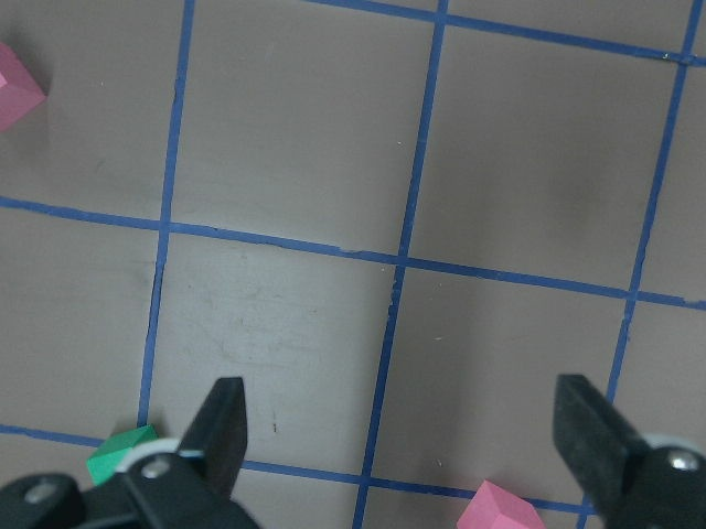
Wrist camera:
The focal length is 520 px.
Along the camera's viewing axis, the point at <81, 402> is 52.6 centimetres out.
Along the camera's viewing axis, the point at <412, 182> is 50.6 centimetres out.
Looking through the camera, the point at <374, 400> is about 53.1 centimetres away.
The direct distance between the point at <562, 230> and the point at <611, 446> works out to 43.5 centimetres.
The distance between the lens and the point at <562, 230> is 51.4 centimetres.
